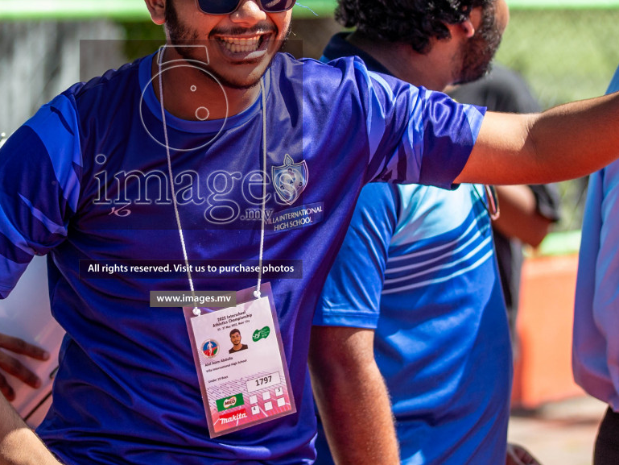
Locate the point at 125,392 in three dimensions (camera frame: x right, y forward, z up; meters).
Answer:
(-0.33, 4.63, -0.28)

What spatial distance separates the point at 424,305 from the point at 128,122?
101 cm

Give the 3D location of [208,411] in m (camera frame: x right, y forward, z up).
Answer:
(-0.18, 4.61, -0.31)

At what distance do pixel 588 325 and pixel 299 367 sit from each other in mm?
1383

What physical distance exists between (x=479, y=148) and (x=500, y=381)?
36.9 inches

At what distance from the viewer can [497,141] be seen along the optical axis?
493 centimetres

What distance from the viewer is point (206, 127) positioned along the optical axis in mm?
4728

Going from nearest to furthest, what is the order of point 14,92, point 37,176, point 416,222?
point 37,176 < point 416,222 < point 14,92

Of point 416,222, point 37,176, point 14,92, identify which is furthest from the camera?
point 14,92

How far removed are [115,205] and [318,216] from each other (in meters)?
0.42

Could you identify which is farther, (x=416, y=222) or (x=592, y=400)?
(x=592, y=400)

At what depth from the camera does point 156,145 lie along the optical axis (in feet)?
15.4

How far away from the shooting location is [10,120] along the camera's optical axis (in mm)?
11483

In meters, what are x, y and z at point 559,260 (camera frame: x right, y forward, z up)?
(1.21, 12.75, -0.14)

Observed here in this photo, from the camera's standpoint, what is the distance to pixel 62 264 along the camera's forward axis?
4764 mm

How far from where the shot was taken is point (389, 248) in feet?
17.6

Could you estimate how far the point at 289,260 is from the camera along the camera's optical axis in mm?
4799

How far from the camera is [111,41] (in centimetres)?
1076

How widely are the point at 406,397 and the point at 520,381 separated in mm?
6872

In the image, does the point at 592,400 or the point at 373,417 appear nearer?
the point at 373,417

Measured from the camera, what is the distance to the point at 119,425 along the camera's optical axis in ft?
15.2

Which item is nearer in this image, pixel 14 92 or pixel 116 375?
pixel 116 375

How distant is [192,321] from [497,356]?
49.9 inches
